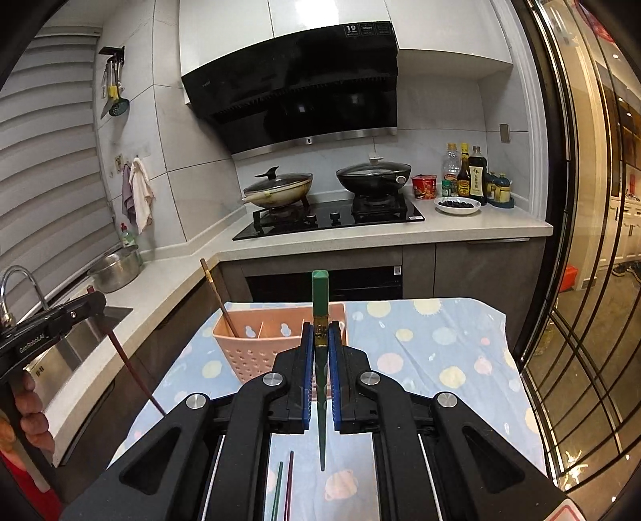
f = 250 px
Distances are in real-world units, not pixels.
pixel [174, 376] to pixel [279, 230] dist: 26.8 inches.
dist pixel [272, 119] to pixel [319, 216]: 21.8 inches.
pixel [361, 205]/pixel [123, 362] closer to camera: Pixel [123, 362].
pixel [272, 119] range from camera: 40.6 inches.
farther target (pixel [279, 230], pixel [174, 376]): Pixel [279, 230].
